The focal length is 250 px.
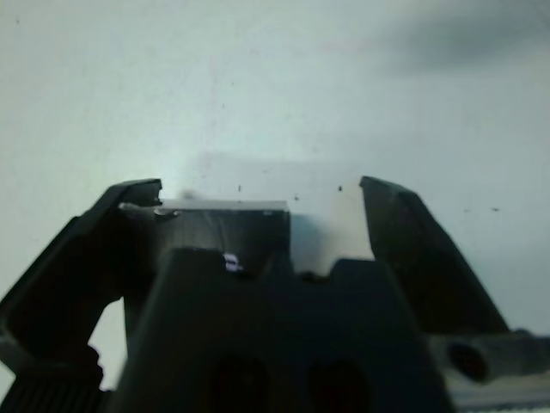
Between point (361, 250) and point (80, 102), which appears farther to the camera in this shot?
point (80, 102)

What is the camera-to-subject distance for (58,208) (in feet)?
0.487

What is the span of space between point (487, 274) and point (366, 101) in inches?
3.93

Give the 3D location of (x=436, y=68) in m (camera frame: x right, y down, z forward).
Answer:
(0.087, -0.070, 0.125)

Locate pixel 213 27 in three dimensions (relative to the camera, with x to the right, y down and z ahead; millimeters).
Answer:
(-28, -102, 143)

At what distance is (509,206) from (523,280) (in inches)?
1.34

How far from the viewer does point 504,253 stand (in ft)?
0.376

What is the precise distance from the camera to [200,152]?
139 millimetres

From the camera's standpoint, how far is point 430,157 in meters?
0.122

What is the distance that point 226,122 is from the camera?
0.453 ft

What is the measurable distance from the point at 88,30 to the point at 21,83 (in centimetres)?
5.7

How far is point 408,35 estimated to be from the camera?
12.8 cm

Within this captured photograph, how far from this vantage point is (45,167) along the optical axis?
0.499 ft

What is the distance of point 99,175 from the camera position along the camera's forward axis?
146mm

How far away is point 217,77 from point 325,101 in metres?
0.061

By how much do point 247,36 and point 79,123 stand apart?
0.112 metres

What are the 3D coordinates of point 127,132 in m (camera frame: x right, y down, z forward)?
(-0.078, -0.043, 0.146)

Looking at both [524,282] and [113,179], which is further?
[113,179]

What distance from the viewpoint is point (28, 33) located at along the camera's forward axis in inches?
6.41

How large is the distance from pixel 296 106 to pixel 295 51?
0.101 ft

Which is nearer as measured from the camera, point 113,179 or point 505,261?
point 505,261
